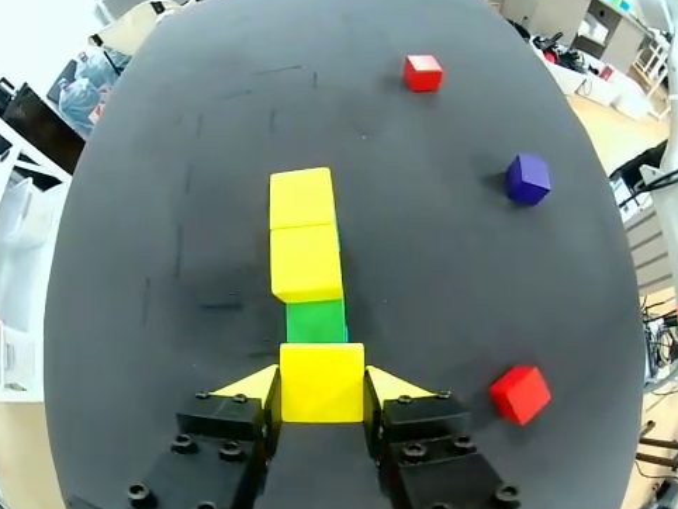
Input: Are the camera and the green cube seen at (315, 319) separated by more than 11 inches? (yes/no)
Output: No
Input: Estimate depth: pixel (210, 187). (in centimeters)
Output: 24.9 centimeters
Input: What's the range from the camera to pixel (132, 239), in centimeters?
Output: 23.8 centimeters
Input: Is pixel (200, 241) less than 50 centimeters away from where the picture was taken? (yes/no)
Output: Yes
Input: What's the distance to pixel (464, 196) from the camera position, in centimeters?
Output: 23.4 centimeters
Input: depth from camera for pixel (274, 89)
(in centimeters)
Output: 28.5 centimeters
